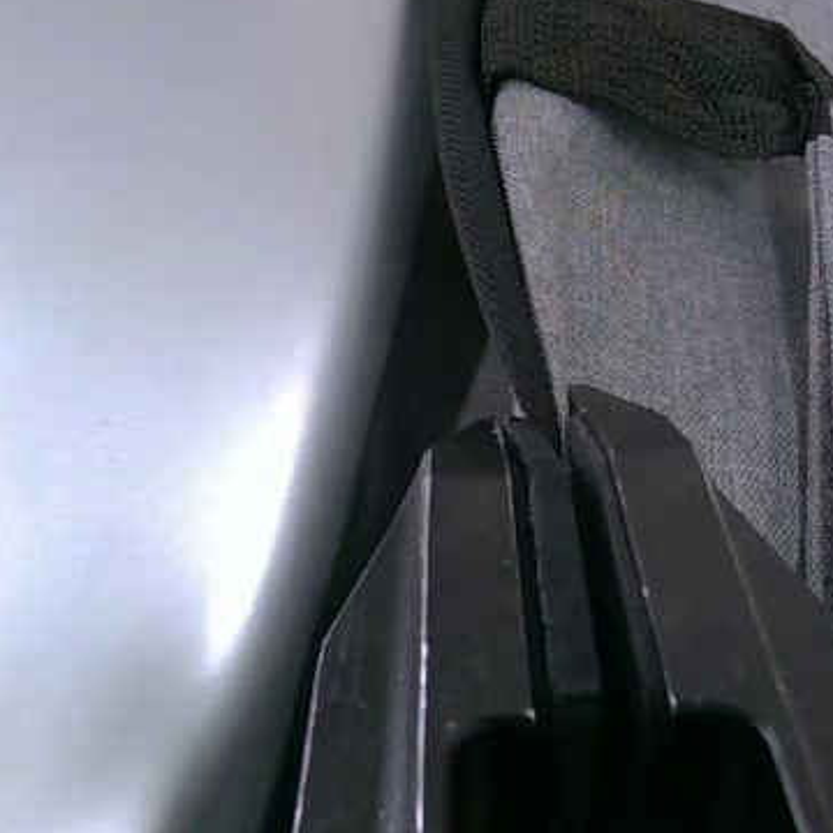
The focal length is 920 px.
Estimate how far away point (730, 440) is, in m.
0.102
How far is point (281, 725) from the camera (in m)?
0.093
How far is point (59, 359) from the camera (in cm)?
10.4
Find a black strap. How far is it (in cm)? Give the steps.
Pixel: (651, 54)
Edges: (484, 14), (815, 109)
Apparent size = sqrt((815 - 484)^2 + (109 - 14)^2) = 344 px
True size: about 5.0 cm
Distance from the camera = focal length * true size / apparent size = 920 * 5.0 / 344 = 13.4 cm
